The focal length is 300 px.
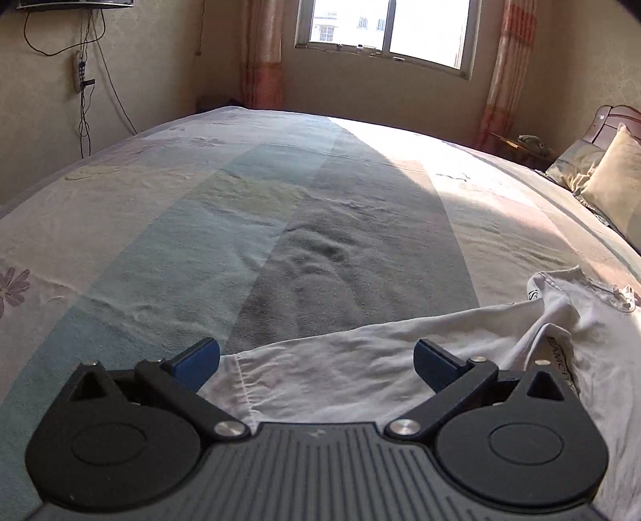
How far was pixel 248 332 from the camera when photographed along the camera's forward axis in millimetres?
231

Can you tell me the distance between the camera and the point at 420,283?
0.309m

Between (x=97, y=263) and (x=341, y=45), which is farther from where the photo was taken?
(x=341, y=45)

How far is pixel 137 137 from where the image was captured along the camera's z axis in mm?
722

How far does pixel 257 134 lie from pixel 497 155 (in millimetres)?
1810

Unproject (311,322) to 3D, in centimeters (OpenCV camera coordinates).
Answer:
(-0.5, 4.5, 25.0)

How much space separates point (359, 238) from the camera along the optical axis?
1.201 feet

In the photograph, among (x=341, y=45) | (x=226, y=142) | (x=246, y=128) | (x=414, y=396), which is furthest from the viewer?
(x=341, y=45)

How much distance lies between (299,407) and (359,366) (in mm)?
56

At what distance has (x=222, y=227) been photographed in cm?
35.2

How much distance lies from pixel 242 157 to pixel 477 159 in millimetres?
908

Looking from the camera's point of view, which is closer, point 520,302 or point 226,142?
point 520,302

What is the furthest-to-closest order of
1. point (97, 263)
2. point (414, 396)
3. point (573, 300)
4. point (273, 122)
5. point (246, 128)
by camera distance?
point (273, 122) → point (246, 128) → point (573, 300) → point (97, 263) → point (414, 396)

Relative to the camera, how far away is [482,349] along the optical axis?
0.770ft

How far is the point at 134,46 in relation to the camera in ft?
3.410

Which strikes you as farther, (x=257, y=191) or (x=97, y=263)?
(x=257, y=191)

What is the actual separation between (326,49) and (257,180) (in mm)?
2092

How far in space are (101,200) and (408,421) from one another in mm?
514

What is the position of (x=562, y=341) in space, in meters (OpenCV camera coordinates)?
(0.268, 0.078, 0.237)

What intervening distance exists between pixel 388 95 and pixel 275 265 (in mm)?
2223

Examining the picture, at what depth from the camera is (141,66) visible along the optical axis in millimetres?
1182

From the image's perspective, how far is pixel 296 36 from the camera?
71.29 inches

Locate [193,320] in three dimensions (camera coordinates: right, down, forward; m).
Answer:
(-0.104, 0.043, 0.234)
